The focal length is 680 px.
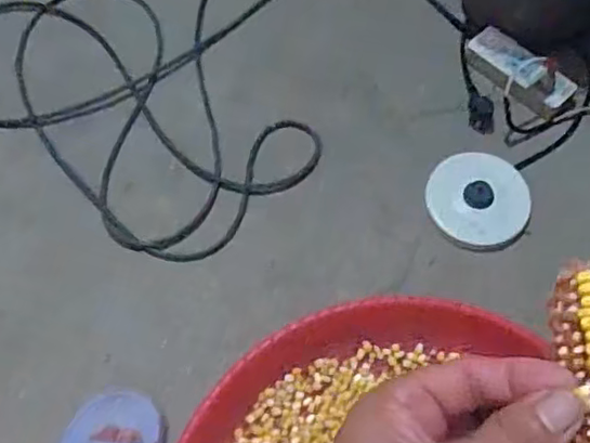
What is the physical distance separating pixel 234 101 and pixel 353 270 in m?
0.278

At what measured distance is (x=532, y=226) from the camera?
2.562 feet

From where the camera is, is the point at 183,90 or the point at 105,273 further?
the point at 183,90

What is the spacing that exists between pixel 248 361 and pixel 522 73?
0.492 metres

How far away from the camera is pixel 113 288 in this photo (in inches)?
30.53

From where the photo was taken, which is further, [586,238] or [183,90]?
[183,90]

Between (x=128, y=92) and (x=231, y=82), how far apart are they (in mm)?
134

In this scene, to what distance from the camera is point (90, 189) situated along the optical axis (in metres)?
0.831

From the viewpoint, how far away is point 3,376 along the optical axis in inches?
29.27

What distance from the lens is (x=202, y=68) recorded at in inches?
35.58

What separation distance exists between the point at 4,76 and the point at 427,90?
56.1cm

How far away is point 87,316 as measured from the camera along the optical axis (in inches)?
30.12

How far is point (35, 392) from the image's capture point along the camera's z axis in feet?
2.423

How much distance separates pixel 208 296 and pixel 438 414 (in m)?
0.537

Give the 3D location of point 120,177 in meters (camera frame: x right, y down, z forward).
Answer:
(-0.213, -0.055, 0.843)

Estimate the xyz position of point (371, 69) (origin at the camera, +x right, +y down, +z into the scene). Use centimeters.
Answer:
(10.3, -20.4, 89.6)

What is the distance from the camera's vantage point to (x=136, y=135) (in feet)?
2.844

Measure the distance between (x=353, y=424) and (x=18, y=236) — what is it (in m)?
0.647

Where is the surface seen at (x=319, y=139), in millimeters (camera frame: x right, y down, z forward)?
(32, -104, 850)

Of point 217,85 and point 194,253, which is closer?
point 194,253

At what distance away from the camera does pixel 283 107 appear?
0.868 metres
